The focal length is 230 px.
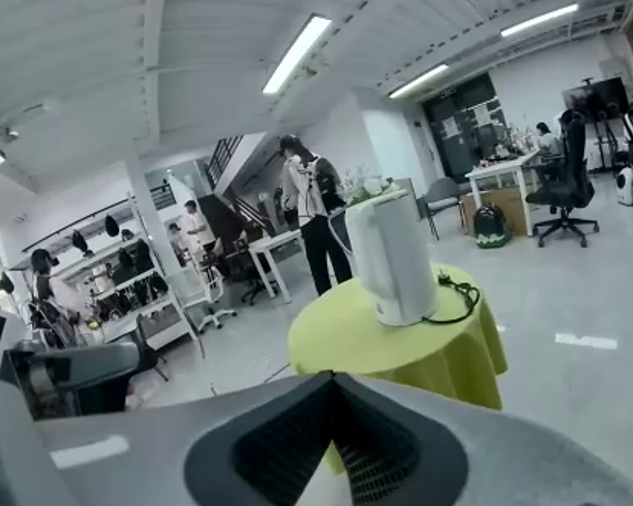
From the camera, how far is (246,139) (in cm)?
480.4

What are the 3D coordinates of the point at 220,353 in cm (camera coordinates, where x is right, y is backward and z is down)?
(-93.9, -205.5, 96.8)

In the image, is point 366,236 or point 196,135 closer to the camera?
point 366,236

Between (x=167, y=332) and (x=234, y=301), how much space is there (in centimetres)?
113.1

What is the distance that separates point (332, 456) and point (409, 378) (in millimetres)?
425

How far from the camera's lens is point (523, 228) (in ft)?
5.975

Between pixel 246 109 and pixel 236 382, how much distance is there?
378.8 centimetres

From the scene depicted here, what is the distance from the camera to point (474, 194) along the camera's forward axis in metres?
2.105

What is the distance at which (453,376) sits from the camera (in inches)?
13.10

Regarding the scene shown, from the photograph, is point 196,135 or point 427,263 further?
point 196,135

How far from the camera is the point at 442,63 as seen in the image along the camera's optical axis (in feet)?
8.860

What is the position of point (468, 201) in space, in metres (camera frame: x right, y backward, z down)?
(1.718, -2.283, -0.610)

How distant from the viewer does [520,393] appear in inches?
24.96

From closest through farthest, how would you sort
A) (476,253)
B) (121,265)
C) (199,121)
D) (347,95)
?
(476,253)
(121,265)
(199,121)
(347,95)

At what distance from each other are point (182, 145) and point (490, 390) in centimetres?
413.5

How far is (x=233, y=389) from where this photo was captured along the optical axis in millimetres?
1455

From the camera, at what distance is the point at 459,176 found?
15.014 feet

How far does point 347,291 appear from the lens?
28.42 inches

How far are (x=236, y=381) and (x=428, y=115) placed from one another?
19.547 feet

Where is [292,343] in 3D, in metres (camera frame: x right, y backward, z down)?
(-0.059, -0.529, 0.216)

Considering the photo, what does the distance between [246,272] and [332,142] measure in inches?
123.60

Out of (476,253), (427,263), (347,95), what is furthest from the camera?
(347,95)

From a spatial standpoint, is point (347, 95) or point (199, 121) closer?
point (199, 121)
